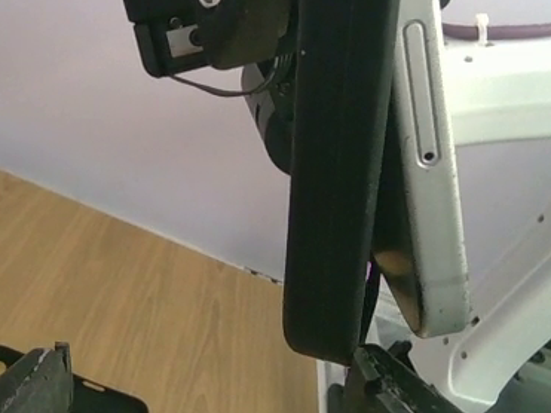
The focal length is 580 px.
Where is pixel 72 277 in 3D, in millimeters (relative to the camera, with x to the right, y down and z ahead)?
(-216, 75, 602)

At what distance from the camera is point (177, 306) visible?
0.643 meters

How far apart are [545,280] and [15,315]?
442 mm

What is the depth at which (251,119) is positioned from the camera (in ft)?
2.342

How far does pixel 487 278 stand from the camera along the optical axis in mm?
467

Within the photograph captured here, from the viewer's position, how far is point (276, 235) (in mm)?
797

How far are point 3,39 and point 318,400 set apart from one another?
0.548 m

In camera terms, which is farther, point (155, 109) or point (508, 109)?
point (155, 109)

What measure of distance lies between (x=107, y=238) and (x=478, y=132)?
477 mm

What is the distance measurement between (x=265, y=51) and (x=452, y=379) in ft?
1.262

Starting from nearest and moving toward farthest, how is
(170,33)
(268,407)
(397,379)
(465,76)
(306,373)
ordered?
(397,379) → (170,33) → (465,76) → (268,407) → (306,373)

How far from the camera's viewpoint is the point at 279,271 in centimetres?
82.1

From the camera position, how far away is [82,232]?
66.6 centimetres

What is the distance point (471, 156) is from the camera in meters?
0.741

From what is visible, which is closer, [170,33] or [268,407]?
[170,33]

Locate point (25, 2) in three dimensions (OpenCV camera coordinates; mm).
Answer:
(-290, -238, 636)

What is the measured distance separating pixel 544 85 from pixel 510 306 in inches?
7.40

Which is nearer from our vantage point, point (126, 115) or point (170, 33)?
point (170, 33)

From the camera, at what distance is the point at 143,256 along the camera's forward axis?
0.684 meters

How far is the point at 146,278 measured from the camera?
65.5 cm

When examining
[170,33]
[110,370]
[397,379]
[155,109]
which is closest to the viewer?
[397,379]

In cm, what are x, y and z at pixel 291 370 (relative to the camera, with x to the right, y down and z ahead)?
(1.6, 17.7, 64.8)

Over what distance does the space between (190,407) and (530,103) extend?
0.392m
